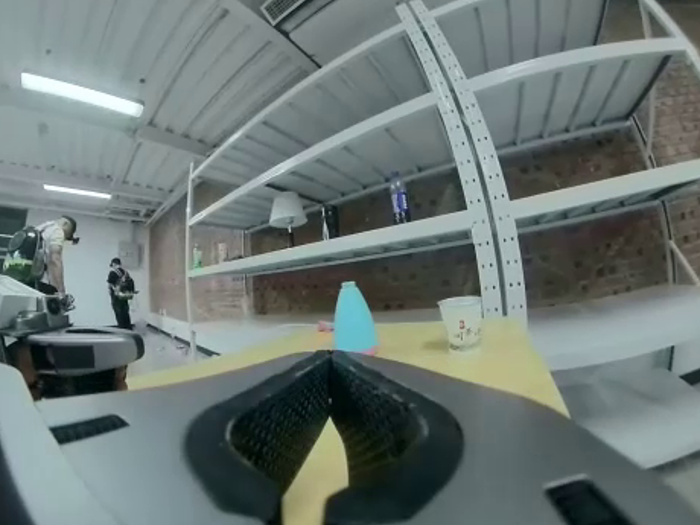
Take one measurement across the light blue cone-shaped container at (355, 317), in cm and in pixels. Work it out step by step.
Real span ~ 7.3 cm
Edges: (334, 318), (373, 318)
Span in pixels = 373 - 334 = 39 px
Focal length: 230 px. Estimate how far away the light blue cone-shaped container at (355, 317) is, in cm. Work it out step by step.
Depth = focal length * real span / span in pixels = 230 * 7.3 / 39 = 43.1 cm
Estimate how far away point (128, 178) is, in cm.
328.7
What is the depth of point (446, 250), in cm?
120.4
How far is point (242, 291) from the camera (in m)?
2.230
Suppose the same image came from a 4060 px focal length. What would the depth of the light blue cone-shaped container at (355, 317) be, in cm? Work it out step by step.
Depth = focal length * real span / span in pixels = 4060 * 7.3 / 39 = 759.9 cm
